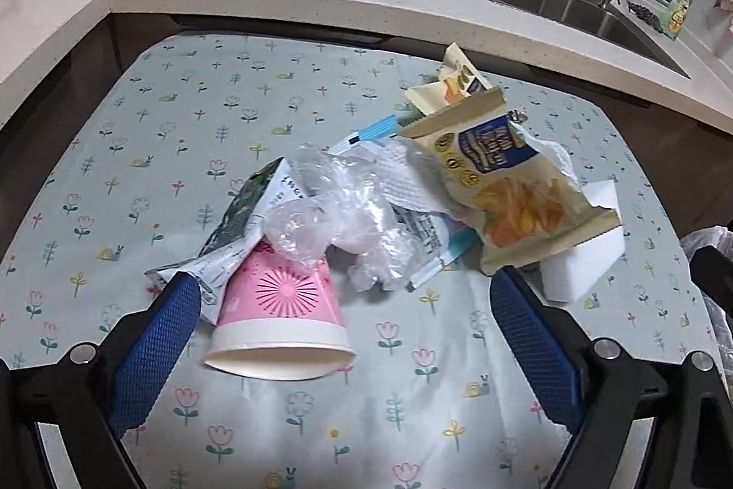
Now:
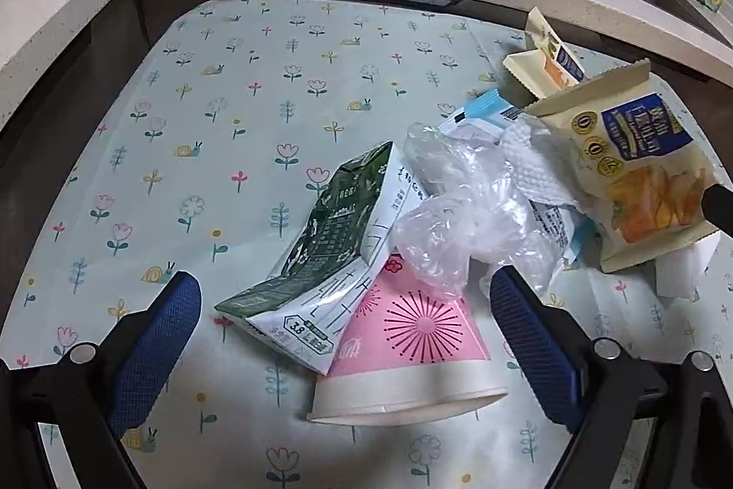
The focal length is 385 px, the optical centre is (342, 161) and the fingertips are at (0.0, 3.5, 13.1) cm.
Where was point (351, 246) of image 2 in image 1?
[241, 232]
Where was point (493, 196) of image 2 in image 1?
[356, 200]
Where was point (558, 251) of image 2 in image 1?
[425, 250]
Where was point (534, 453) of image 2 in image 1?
[400, 422]
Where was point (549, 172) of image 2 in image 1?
[421, 184]
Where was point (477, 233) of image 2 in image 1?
[346, 229]
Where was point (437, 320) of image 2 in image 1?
[298, 288]
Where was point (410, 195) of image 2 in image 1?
[290, 196]
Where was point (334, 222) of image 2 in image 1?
[237, 217]
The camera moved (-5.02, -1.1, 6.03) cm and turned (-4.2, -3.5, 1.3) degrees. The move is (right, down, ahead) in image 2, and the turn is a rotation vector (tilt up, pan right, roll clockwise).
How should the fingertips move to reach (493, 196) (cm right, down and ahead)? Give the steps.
Same point in image 1: (356, 200)
Lens distortion: too large to triangulate
Depth ≈ 17.7 cm
Right of the camera ≈ 7.4 cm
Down from the camera ≈ 1.7 cm
From the fingertips = (right, down, depth) − fingertips = (7.4, 1.7, 17.7) − (0.0, 3.5, 13.1) = (7.4, -1.8, 4.6) cm
Between the fingers? no
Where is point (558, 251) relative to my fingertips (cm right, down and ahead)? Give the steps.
Same point in image 1: (425, 250)
Lens distortion: too large to triangulate
Depth ≈ 18.5 cm
Right of the camera ≈ 12.0 cm
Down from the camera ≈ 5.0 cm
From the fingertips = (right, down, depth) − fingertips = (12.0, 5.0, 18.5) − (0.0, 3.5, 13.1) = (12.0, 1.5, 5.4) cm
Between the fingers? no
